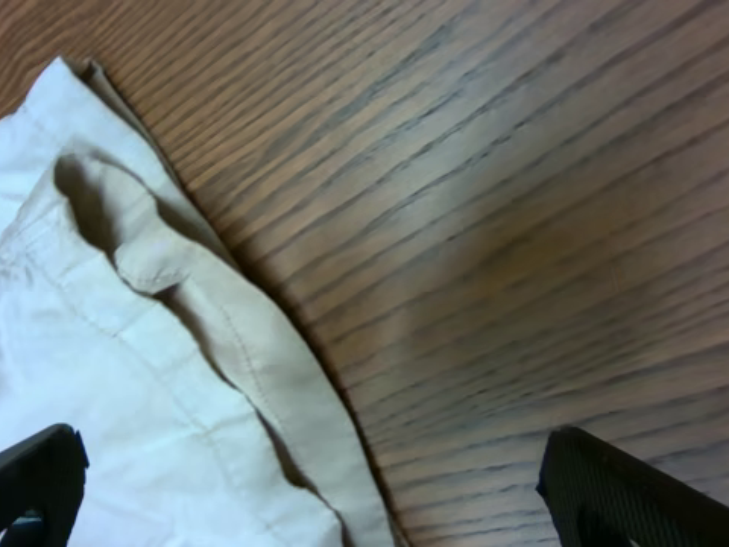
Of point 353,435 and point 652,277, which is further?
point 353,435

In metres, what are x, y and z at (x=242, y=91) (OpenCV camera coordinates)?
(-0.044, -0.066, 0.174)

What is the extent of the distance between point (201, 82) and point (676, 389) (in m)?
0.188

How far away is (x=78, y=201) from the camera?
18.8 centimetres

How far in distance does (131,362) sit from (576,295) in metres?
0.170

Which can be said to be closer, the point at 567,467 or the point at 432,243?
the point at 567,467

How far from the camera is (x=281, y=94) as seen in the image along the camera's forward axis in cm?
17.1

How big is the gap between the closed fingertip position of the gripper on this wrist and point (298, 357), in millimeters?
88

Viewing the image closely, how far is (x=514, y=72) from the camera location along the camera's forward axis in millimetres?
154

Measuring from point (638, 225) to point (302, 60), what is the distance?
0.388ft

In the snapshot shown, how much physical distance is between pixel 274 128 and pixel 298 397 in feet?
0.324

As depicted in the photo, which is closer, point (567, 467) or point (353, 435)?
point (567, 467)

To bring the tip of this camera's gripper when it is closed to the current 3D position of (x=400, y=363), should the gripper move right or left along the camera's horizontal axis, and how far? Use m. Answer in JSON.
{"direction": "right", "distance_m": 0.022}

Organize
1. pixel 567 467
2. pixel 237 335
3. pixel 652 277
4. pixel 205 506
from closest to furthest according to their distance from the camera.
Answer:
1. pixel 567 467
2. pixel 652 277
3. pixel 237 335
4. pixel 205 506

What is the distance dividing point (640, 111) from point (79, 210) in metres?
0.199

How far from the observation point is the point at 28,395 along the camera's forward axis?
21.5cm

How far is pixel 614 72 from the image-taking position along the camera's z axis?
0.148 m

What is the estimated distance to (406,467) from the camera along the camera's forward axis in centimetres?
18.3

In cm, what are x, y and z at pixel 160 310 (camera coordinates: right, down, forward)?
(-8.1, 1.5, 18.7)

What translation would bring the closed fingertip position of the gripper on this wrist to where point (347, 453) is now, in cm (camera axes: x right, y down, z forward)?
(0.3, 3.3, 9.0)

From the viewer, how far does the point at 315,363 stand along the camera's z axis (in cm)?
18.1

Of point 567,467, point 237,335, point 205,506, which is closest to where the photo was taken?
point 567,467

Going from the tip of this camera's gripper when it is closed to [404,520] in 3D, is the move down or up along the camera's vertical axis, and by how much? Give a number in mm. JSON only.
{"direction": "down", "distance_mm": 58}

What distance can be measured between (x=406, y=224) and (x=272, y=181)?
5.1 centimetres

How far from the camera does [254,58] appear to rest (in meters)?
0.171

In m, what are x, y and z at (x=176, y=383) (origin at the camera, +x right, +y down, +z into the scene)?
(-0.076, 0.045, 0.194)

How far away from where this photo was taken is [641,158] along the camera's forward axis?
0.493ft
